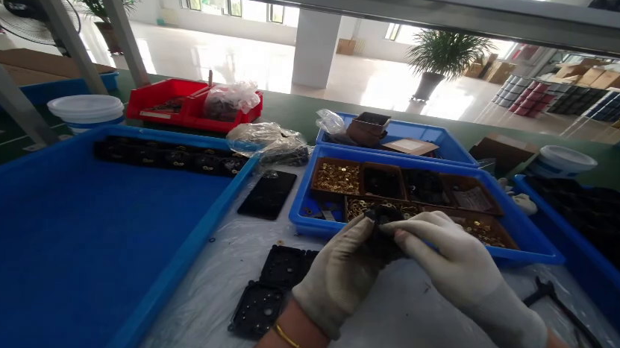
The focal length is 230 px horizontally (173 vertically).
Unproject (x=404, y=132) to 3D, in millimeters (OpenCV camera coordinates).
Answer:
(332, -190, 782)

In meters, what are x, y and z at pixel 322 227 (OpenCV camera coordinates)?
(0.021, 0.109, 0.377)

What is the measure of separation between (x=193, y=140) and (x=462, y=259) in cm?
56.4

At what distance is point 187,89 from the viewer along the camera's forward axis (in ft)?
2.796

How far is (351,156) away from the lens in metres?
0.570

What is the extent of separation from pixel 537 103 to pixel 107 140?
658.5 centimetres

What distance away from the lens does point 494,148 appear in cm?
72.4

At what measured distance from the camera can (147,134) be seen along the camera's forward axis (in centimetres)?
54.7

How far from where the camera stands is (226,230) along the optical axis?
0.423 meters

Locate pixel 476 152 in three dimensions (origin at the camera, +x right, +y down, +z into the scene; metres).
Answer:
(0.568, -0.095, 0.759)

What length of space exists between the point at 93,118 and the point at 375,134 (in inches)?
27.90

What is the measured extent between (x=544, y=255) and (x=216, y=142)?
2.210ft

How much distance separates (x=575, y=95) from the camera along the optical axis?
489.0 centimetres

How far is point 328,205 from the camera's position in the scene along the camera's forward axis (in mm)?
496

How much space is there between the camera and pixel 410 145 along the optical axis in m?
0.670

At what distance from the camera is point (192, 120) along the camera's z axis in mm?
646

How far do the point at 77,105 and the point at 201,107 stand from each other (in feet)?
0.846
